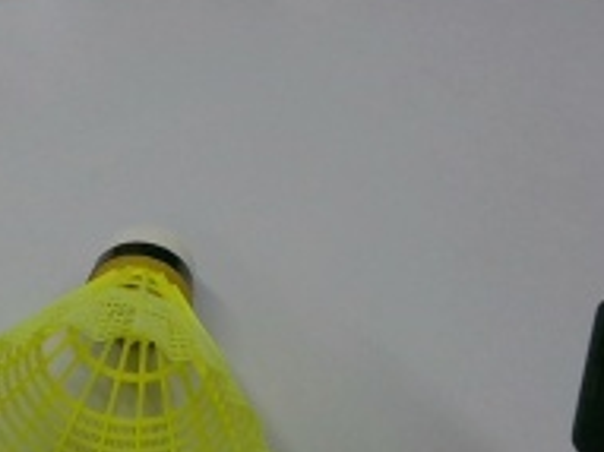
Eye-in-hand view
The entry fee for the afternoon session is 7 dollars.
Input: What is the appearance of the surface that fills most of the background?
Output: The surface is plain, smooth-looking and pale grey or off-white.
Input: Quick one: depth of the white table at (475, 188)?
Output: ~243mm
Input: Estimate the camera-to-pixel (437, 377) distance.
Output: ~184mm
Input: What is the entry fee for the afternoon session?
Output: 7 dollars
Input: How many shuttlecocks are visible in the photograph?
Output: There is one shuttlecock visible.
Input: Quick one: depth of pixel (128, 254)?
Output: ~158mm
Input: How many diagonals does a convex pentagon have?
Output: A convex pentagon has five diagonals.
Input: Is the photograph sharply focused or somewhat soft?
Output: The photograph is somewhat soft and lacks fine detail.
